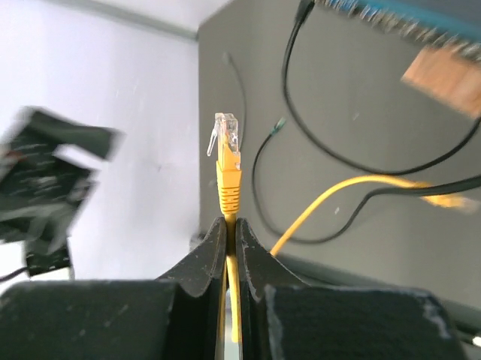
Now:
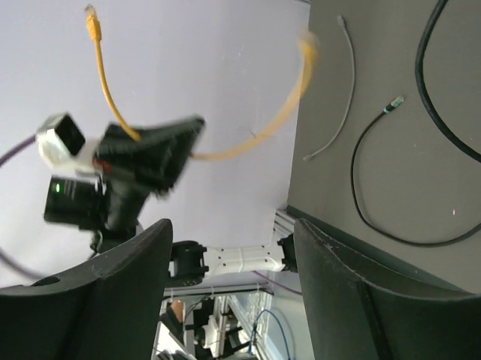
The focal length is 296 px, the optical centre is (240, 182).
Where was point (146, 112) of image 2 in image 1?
hidden
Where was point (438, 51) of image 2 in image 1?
[304, 81]
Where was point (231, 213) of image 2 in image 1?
[143, 248]
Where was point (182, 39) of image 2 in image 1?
[71, 74]
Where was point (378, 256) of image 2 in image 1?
[287, 261]
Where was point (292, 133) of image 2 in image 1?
[196, 160]
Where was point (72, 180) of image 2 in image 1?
moved
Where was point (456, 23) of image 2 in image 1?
[312, 60]
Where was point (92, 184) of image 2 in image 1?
moved
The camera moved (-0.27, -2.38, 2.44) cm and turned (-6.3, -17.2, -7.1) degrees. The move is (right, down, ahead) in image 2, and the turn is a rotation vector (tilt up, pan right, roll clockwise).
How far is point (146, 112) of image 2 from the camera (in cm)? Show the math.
Match in image 1: hidden, so can't triangulate
Depth by eye ≈ 88.5 cm
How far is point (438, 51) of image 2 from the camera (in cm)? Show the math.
Match in image 1: (304, 81)
Lens distortion: small
Corrected for the turn = (304, 81) rotated by (6.3, 17.2, 7.1) degrees = (430, 43)
Disparity in x = 430 - 438 = -8 px, too small to triangulate
Depth by eye ≈ 52.5 cm
